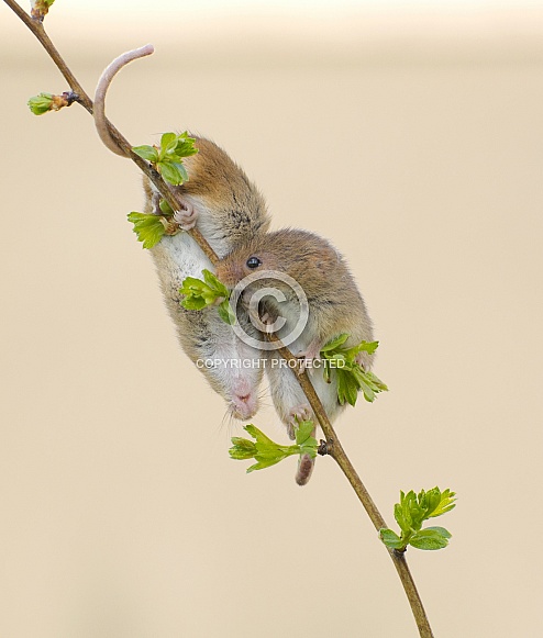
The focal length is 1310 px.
Prompt: Figure out whether the spot at (325, 294) or the spot at (259, 460) is nearer the camera.
Response: the spot at (259, 460)

Prompt: which one closer to camera, the leaf cluster at (273, 448) or the spot at (228, 214)?
Response: the leaf cluster at (273, 448)

Prompt: Quick one: depth of the harvest mouse at (183, 256) (centimeters)? No need to be exact. Say it as you would aloud.
Response: twenty-seven centimetres

